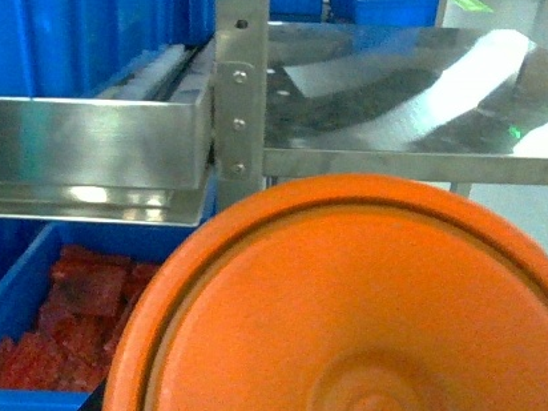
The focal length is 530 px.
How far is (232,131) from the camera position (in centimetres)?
53.9

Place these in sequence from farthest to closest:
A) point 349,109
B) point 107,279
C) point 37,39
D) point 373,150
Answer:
point 107,279 → point 349,109 → point 373,150 → point 37,39

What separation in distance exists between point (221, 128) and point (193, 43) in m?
0.372

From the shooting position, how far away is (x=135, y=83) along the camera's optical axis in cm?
51.8

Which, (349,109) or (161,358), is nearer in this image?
(161,358)

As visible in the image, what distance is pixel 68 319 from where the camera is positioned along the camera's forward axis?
88.5 centimetres

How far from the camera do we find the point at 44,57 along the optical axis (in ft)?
1.241

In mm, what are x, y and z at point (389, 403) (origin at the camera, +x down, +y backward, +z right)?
(40, -111, 23)

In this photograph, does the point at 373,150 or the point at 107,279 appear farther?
the point at 107,279

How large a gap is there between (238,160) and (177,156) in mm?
160

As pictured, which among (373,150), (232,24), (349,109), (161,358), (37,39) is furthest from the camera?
(349,109)

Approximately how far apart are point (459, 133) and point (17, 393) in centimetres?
64.4

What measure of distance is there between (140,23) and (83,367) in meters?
0.521

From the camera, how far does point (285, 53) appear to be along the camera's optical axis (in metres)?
0.964

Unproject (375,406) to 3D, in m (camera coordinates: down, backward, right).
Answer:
(0.041, -0.110, 0.020)

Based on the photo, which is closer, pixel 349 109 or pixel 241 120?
pixel 241 120

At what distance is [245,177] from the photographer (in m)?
0.572

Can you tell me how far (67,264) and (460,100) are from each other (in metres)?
0.761

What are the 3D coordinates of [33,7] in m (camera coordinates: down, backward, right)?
(-0.140, -0.363, -0.170)

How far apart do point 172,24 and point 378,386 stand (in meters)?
0.737

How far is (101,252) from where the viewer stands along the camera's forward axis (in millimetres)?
1061

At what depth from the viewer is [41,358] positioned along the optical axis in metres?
0.782

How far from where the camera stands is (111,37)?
1.595 ft
